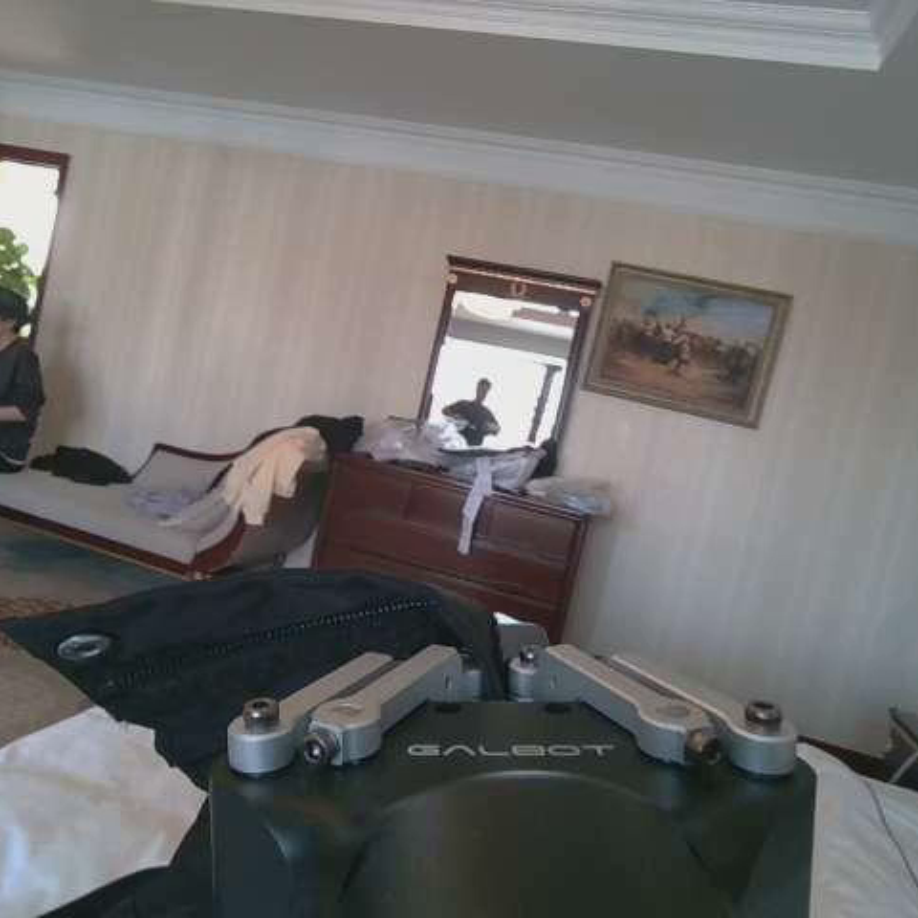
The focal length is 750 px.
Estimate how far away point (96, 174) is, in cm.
425.2
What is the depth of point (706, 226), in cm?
344.2
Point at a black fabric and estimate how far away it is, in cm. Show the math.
Pixel: (77, 463)
Opposite edges: (49, 455), (129, 480)
Span in pixels = √((129 - 49)² + (480 - 455)²) = 84 px
Actual span ≈ 44.4 cm
Depth = focal length × actual span / span in pixels = 750 × 44.4 / 84 = 396.4 cm
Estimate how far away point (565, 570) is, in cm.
312.9
